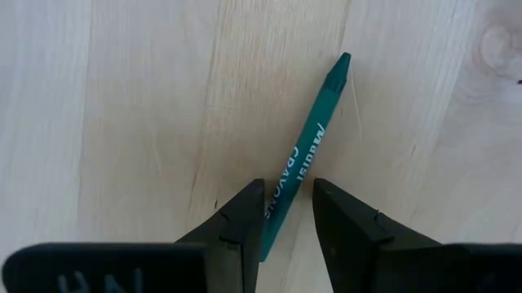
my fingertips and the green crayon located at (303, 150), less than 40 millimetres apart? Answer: Yep
